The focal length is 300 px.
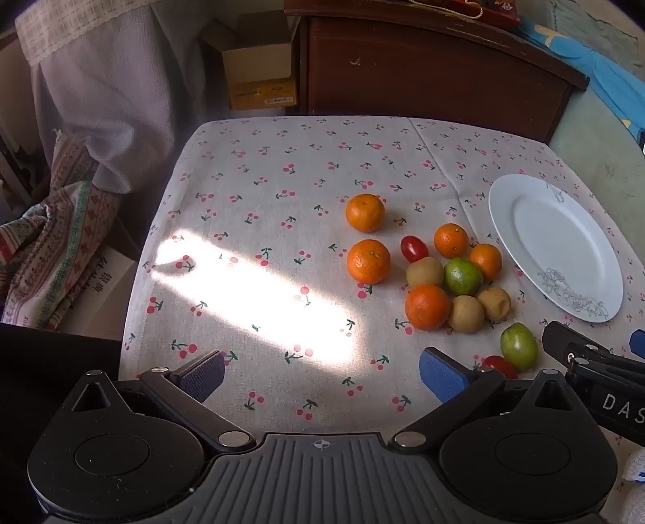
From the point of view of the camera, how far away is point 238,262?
0.228 meters

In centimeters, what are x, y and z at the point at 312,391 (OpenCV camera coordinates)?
(-0.6, 6.9, 17.7)

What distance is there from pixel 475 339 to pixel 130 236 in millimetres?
585

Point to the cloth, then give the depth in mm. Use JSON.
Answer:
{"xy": [258, 290], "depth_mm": 215}

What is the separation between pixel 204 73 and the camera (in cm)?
40.4

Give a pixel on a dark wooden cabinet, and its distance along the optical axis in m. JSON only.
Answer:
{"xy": [431, 73], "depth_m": 0.331}

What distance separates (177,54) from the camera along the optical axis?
33.7 centimetres

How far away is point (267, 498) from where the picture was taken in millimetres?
43

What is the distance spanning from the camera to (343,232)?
250mm

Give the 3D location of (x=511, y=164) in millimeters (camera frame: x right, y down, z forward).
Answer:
(262, -159, 336)

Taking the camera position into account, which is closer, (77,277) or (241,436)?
(241,436)

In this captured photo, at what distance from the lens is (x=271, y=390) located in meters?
0.176

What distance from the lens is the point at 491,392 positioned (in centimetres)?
7.6

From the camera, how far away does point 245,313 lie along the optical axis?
8.05 inches

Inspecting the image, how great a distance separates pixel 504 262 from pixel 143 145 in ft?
1.670

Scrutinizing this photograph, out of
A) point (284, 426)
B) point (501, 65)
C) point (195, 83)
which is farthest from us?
point (195, 83)

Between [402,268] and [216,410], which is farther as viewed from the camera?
[402,268]

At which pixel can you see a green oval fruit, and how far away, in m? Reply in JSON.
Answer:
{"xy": [519, 346], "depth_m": 0.174}

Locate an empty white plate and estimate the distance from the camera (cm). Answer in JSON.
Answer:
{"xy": [524, 226], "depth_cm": 26.3}

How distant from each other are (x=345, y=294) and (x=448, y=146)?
263 millimetres

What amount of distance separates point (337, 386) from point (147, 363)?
13.0 cm

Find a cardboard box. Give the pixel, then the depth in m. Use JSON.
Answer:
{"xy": [258, 69], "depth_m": 0.427}
